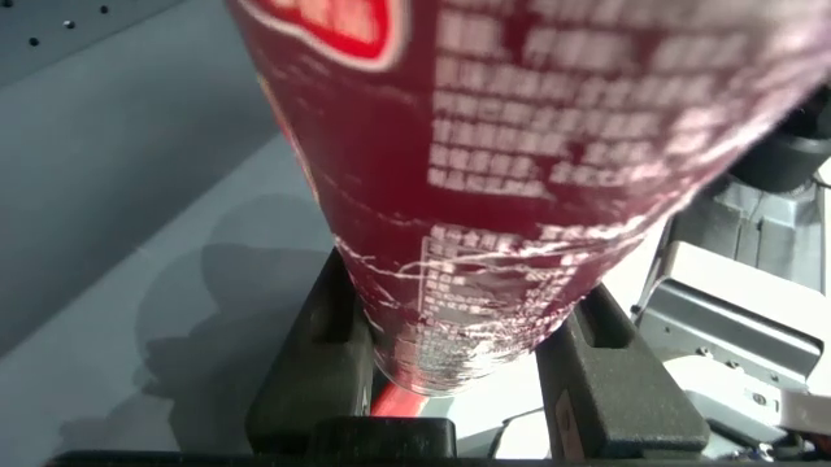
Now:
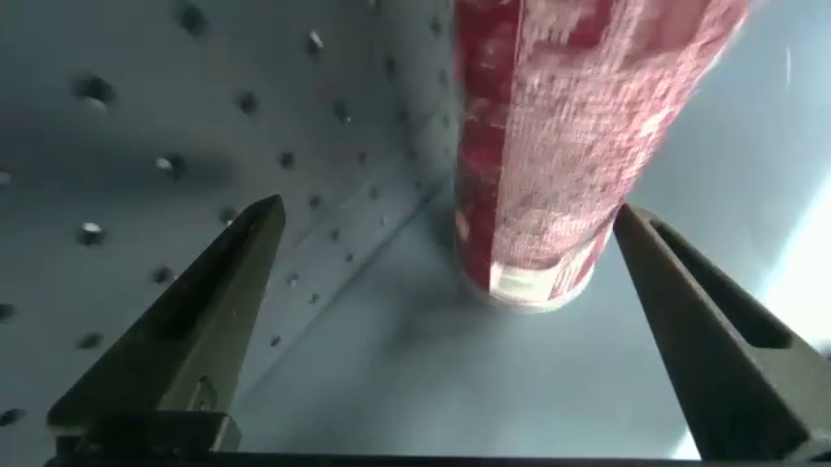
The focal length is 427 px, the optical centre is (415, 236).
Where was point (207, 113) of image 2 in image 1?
out of view
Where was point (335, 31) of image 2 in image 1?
out of view
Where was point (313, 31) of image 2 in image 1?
out of view
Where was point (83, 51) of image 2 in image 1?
out of view
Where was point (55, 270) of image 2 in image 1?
out of view
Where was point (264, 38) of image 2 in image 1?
out of view
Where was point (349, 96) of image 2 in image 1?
out of view
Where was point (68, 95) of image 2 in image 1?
out of view
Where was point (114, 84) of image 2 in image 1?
out of view
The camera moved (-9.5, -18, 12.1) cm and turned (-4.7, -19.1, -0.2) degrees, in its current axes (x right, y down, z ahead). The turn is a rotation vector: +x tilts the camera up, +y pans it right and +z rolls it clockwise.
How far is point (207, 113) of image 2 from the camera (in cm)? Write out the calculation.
In image 1: out of view, so can't triangulate
Depth by eye ≈ 10.9 cm
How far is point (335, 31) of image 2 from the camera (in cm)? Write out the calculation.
In image 1: out of view, so can't triangulate
Depth by eye ≈ 12.7 cm
